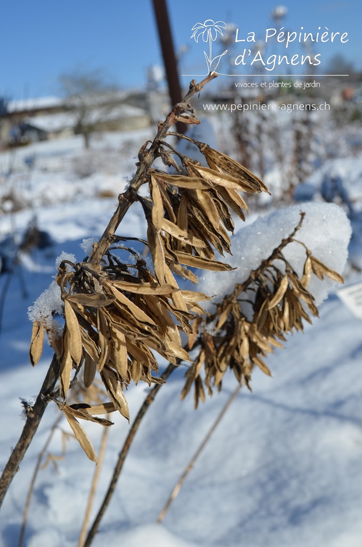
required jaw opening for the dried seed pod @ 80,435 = 0.6 cm
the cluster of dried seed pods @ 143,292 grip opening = 7.2 cm
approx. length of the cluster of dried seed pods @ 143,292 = 15.3 cm
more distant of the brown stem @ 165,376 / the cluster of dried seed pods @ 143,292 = the brown stem
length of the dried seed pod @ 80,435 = 3.3 cm
